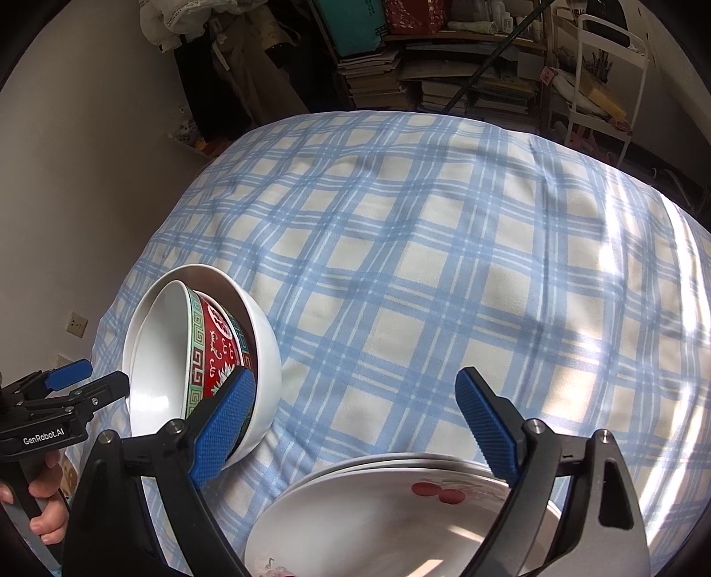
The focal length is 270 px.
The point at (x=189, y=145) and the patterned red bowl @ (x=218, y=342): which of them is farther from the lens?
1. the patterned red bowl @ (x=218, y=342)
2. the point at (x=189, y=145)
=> 2.
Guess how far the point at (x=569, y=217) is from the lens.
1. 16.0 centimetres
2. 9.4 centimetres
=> 1.
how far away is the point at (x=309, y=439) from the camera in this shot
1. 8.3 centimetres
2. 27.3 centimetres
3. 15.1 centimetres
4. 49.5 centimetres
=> 3.
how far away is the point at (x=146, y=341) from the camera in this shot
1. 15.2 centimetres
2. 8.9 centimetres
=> 1.
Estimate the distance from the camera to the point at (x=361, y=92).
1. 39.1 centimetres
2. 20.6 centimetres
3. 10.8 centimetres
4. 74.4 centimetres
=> 4.
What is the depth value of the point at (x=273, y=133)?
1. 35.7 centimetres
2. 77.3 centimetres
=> 1.
